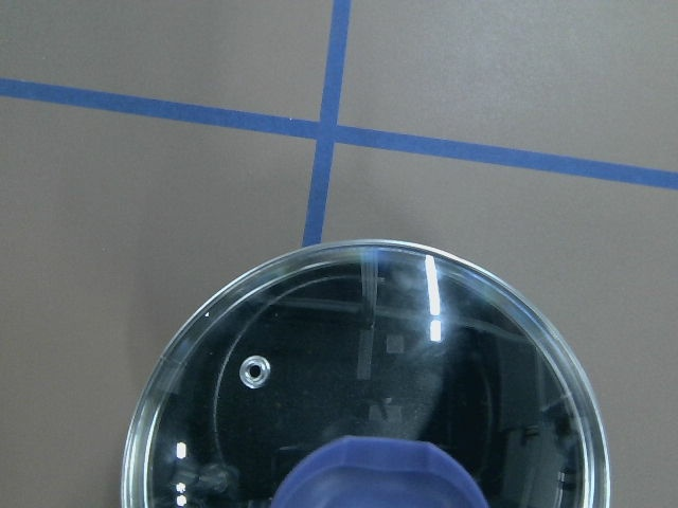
Relative to the camera, the spot at (237, 151) sits at a depth of 27.6 centimetres.
Comparing the spot at (140, 419) and the spot at (565, 320), the more distant object is the spot at (565, 320).
Seen from the camera, the spot at (605, 400) lies at a depth of 27.4 centimetres.
The spot at (88, 287) sits 27.0 centimetres from the camera.
The depth of the spot at (77, 387) is 26.7 centimetres.
The depth of the spot at (281, 92) is 27.8 centimetres.
In the real scene, the spot at (605, 400) and the spot at (237, 151) are separated by 24.8 centimetres, point to point.
